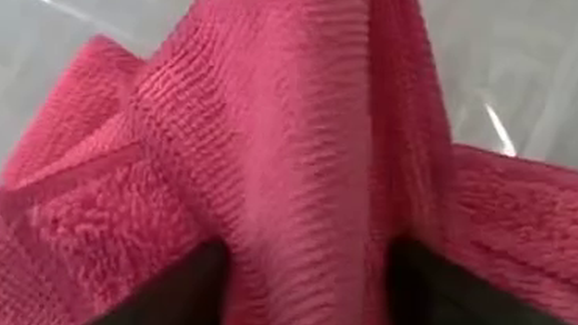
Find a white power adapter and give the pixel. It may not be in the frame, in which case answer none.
none
Compute the depth of the surface at (38, 122) in camera coordinates. In inches, please. Write numbers in words.
four inches
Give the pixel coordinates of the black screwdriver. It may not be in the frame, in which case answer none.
none
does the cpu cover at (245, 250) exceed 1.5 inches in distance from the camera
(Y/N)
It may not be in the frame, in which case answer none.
none
